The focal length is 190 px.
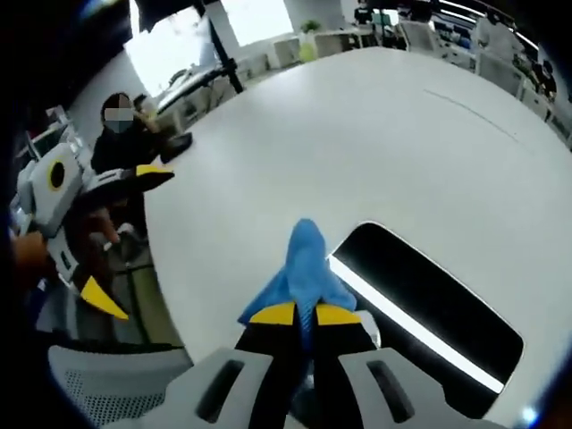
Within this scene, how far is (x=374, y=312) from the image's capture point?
115 mm

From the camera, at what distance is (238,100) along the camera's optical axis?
1.462 ft

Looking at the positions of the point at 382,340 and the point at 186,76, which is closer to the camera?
the point at 382,340

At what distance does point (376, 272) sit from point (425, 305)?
50 mm

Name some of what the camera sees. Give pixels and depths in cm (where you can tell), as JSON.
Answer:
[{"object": "blue cleaning cloth", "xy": [304, 268], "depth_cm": 11.2}, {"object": "dark mirror", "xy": [429, 299]}, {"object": "seated person", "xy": [121, 134]}, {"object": "white round table", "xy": [313, 143], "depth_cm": 23.7}]

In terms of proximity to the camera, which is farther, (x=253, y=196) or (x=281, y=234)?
(x=253, y=196)

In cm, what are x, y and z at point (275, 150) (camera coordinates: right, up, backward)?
(-2.5, 9.3, -24.8)

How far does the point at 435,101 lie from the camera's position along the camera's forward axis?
24.3 centimetres

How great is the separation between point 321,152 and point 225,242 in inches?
6.07

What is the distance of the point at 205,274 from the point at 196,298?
28 millimetres

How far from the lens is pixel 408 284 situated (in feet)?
0.383

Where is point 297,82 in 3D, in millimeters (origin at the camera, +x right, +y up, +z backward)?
(9, 359, -409)

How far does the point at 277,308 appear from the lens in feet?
0.300

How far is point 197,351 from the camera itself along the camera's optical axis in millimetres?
130

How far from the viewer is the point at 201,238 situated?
0.201 meters

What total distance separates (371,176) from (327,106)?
0.607ft

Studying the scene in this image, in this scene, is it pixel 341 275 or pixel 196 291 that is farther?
pixel 196 291

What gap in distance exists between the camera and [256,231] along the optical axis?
0.606 ft
